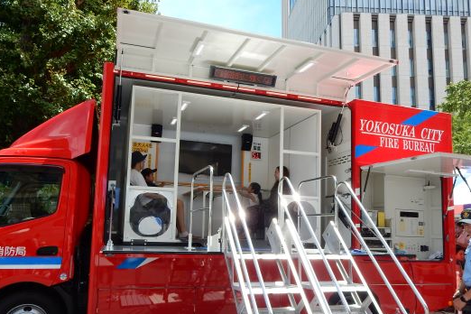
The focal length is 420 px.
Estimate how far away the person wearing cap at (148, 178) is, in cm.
653.5
